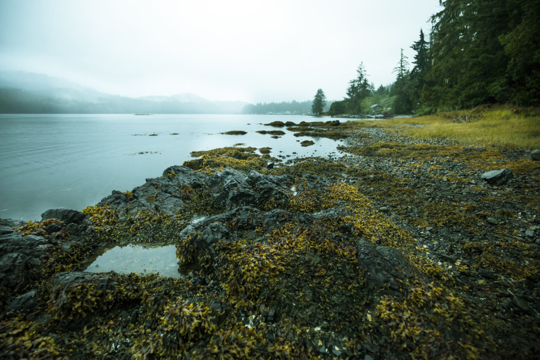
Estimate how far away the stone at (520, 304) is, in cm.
325.4
